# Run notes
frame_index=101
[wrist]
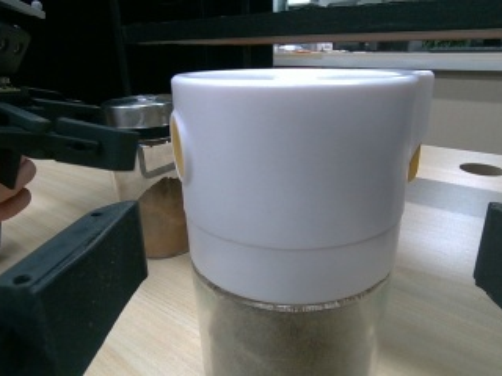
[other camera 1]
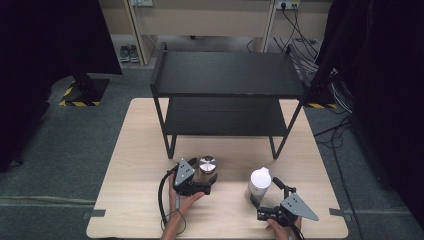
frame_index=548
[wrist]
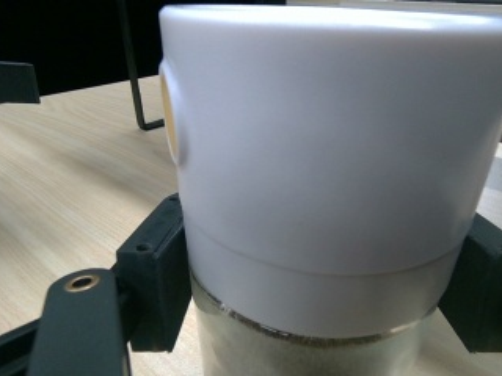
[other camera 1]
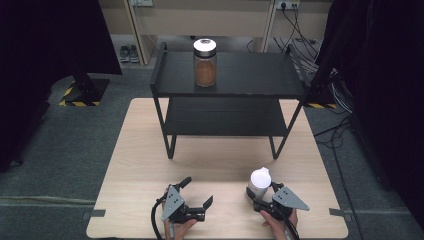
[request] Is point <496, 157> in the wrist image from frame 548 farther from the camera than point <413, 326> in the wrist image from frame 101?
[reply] yes
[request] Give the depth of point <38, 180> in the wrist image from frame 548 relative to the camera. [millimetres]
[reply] 303 millimetres
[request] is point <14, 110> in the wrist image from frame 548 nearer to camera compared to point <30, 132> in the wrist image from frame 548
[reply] no
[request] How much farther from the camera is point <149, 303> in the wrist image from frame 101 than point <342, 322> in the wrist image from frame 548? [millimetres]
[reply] 147 millimetres
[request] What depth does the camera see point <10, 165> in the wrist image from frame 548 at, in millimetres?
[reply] 328 millimetres
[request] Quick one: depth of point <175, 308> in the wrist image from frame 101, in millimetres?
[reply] 205 millimetres
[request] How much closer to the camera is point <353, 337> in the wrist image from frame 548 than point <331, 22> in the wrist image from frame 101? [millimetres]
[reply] 150 millimetres
